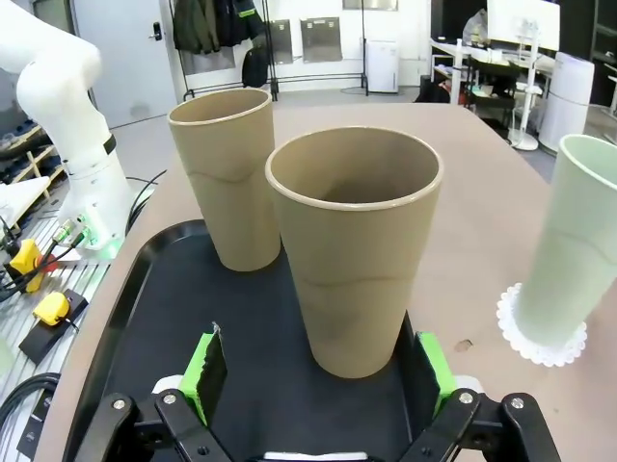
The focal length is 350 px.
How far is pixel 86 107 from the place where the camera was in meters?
0.469

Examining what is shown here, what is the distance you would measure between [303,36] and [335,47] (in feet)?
1.268

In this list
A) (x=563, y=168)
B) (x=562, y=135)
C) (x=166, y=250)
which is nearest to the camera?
(x=563, y=168)

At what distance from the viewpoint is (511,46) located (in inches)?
90.75

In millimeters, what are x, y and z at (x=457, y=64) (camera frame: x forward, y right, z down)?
(2325, 1154, -1388)

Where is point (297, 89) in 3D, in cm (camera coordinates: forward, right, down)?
(377.4, -14.2, -175.6)

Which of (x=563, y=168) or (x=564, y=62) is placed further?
(x=564, y=62)

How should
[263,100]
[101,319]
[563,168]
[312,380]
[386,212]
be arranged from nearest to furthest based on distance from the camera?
[386,212] < [563,168] < [312,380] < [263,100] < [101,319]

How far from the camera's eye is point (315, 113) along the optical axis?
26.55 inches

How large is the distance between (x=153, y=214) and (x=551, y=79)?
9.924ft

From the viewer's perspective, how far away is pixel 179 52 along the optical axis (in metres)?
3.332

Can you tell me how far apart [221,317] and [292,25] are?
3843 mm

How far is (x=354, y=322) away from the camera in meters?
0.189

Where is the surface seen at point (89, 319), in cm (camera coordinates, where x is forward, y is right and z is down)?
(30.1, -22.4, 7.8)

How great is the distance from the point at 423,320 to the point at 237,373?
6.20 inches

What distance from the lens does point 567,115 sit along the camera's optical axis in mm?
2098

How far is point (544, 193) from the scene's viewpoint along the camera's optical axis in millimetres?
411

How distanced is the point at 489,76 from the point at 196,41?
2798mm

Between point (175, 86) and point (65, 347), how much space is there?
3.745 metres

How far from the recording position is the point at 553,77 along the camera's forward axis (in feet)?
6.824

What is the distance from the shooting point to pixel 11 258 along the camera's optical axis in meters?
0.495

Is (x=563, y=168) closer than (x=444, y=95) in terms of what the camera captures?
Yes

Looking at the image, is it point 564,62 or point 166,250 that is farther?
point 564,62
